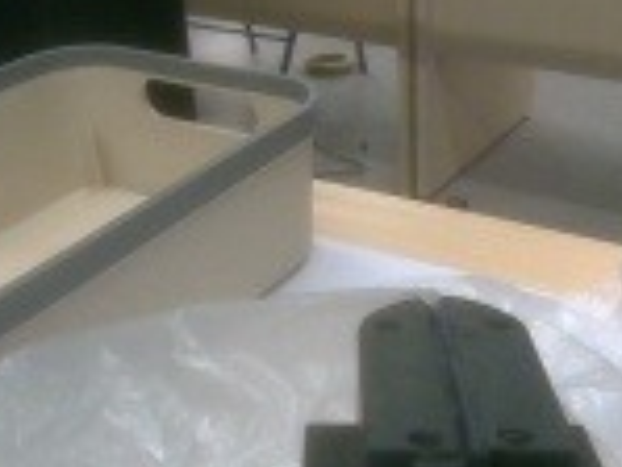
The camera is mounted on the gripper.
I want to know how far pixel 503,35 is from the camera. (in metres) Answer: around 1.735 m
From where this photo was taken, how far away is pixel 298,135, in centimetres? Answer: around 43.7 cm
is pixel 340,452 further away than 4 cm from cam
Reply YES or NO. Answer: YES
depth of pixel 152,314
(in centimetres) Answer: around 38.6 cm
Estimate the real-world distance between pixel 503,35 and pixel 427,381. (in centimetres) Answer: around 172.5 cm
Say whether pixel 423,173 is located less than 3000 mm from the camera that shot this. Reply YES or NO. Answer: YES
